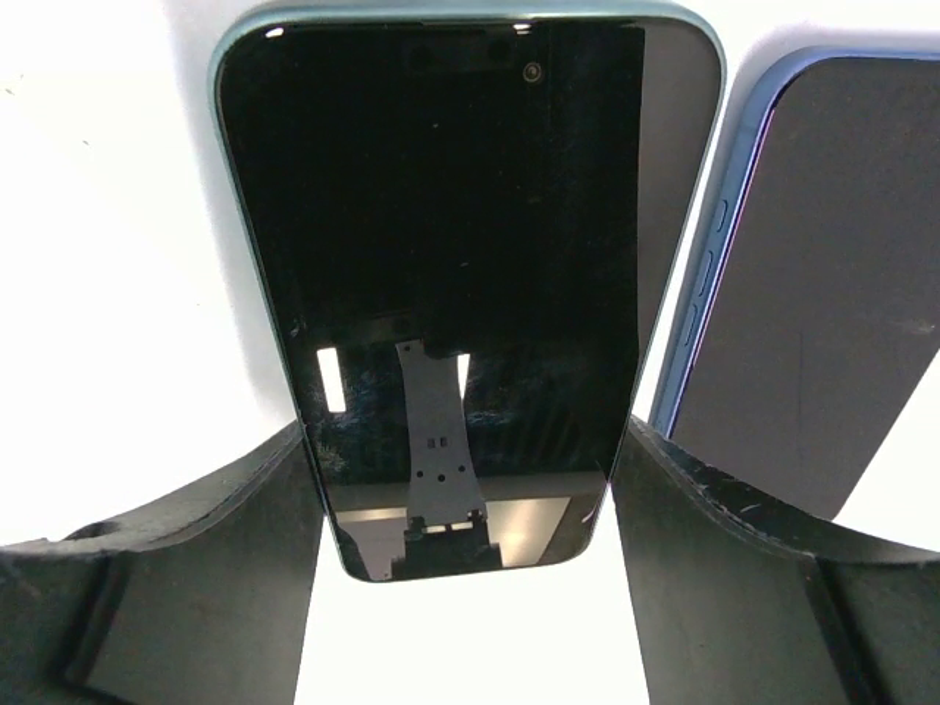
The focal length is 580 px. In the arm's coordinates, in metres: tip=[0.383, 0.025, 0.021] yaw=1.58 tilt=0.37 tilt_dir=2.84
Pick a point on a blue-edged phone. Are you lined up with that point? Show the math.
Blue-edged phone: pixel (823, 281)
Where the gripper would land: (472, 421)
Offset right in the image ≈ 0.082 m
Offset up in the image ≈ 0.037 m
Image right, in the arm's axes = (cos(yaw), sin(yaw)) = (cos(1.58), sin(1.58)) = (-0.009, 1.000)
Image up, in the arm's axes = (-sin(yaw), cos(yaw)) = (-1.000, -0.009)
Move = offset right × image right + offset up × image up = 0.082 × (-0.009, 1.000) + 0.037 × (-1.000, -0.009) = (-0.038, 0.082) m
New position = tip + move = (0.383, 0.025) + (-0.038, 0.082) = (0.345, 0.107) m
Length of the move = √((-0.038)² + 0.082²) = 0.090 m
Lined up (within 0.02 m)? 0.090 ≥ 0.02, so no
